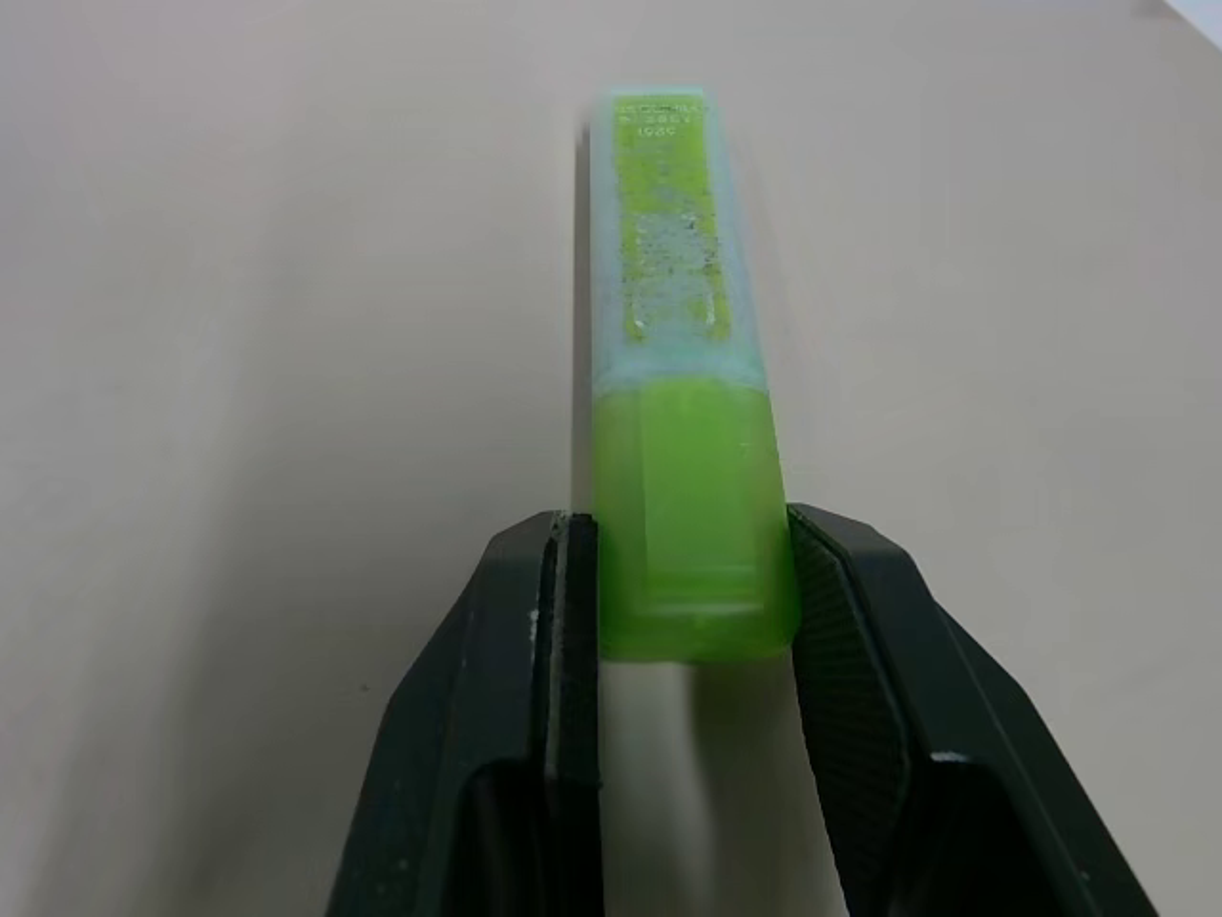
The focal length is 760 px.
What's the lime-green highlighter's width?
I'd estimate 2.3 cm.

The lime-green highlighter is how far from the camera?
Approximately 9.3 cm.

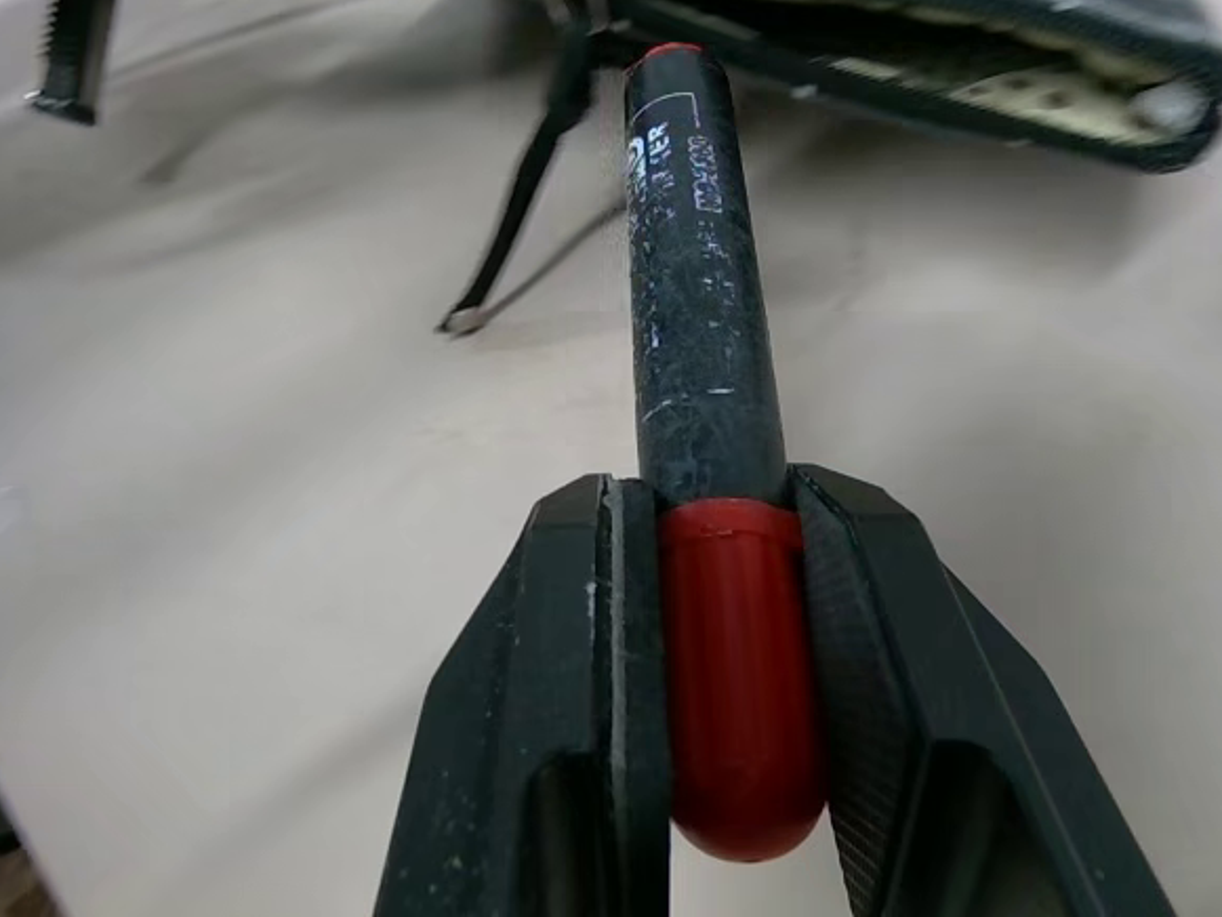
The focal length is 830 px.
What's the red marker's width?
I'd estimate 1.6 cm.

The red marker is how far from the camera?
Approximately 9.7 cm.

